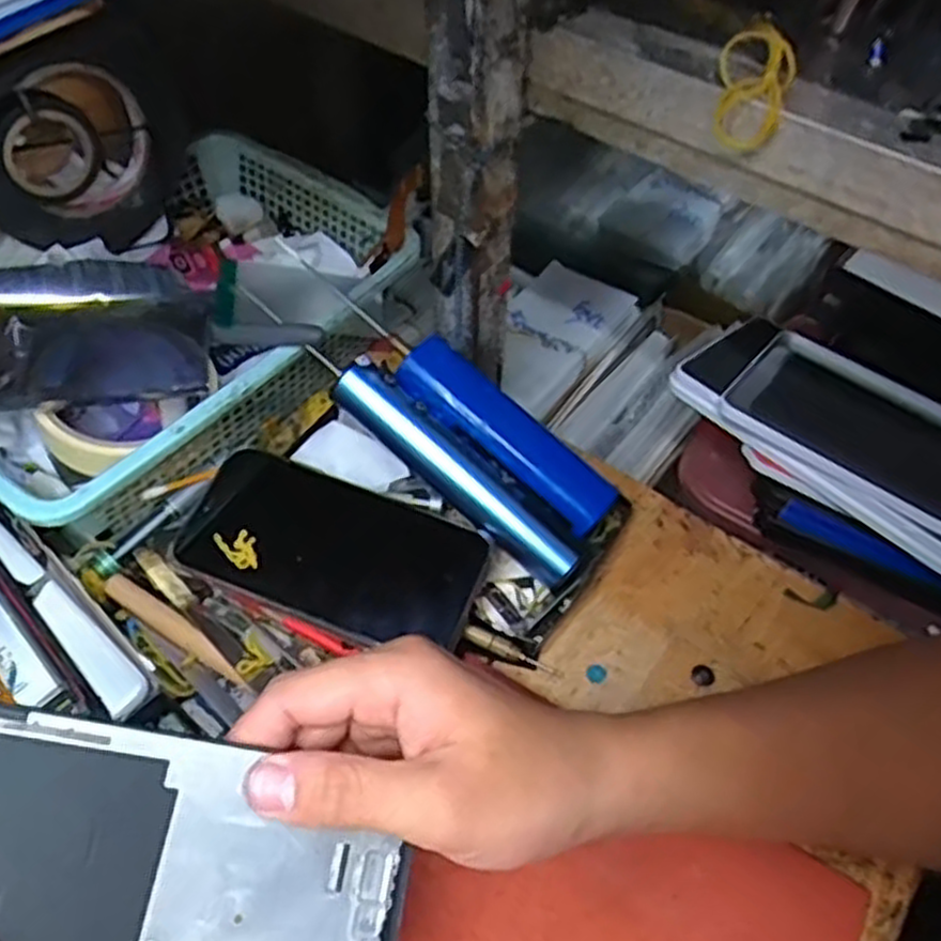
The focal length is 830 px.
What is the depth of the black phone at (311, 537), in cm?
42.2
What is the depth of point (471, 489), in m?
0.416
